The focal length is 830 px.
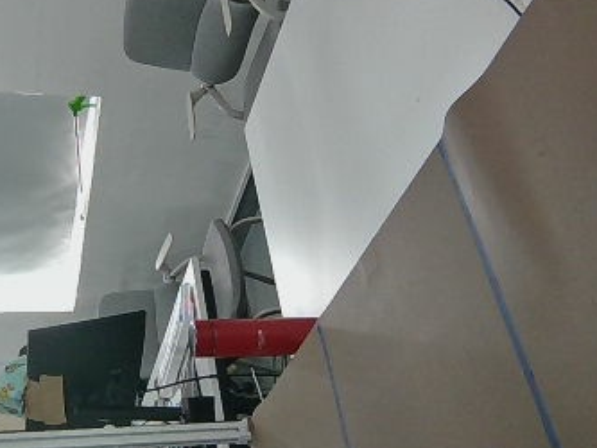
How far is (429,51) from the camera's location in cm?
110.4

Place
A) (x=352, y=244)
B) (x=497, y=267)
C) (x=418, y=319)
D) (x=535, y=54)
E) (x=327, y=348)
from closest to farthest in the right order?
(x=535, y=54), (x=497, y=267), (x=418, y=319), (x=327, y=348), (x=352, y=244)

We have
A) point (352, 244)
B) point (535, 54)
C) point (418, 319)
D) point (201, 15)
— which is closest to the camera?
point (535, 54)

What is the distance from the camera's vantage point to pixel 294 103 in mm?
1579

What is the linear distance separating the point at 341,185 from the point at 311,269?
19.8 cm

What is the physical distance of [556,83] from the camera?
0.70 metres

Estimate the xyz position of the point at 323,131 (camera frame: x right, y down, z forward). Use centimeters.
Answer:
(4.2, -16.0, 144.5)

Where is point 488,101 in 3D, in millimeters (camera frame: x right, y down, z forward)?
(174, -114, 794)

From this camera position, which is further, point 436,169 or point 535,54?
point 436,169

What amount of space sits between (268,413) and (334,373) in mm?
303

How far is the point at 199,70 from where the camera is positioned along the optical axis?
2.82 metres

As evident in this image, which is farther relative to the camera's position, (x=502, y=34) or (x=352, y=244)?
(x=352, y=244)

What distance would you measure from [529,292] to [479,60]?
35.9cm

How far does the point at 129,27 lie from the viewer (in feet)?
8.94

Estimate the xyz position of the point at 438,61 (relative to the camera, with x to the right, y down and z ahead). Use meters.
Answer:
(0.176, -0.207, 1.084)

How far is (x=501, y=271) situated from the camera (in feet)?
2.56

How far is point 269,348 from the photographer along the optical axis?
4.642 ft

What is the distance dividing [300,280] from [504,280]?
79.5 centimetres

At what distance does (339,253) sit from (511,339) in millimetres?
629

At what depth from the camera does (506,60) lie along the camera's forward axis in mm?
767

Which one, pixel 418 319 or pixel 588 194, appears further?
pixel 418 319

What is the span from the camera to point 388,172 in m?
1.21

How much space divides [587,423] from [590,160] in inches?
8.00
